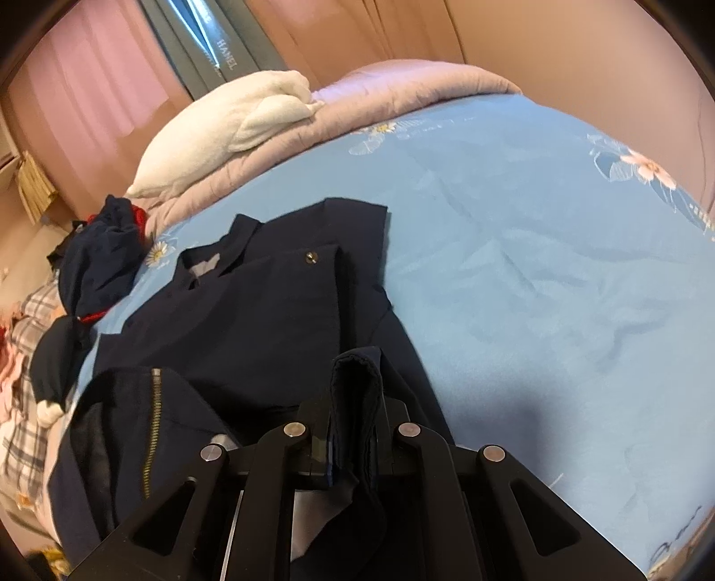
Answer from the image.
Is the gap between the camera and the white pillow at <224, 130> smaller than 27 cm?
No.
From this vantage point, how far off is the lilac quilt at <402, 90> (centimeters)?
Roughly 46.1 cm.
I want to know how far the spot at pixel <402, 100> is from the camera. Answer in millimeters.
About 467 mm from the camera.
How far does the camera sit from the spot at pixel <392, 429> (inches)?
3.2 in from the camera.
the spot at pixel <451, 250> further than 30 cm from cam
No.
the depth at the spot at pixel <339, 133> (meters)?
0.507 m.
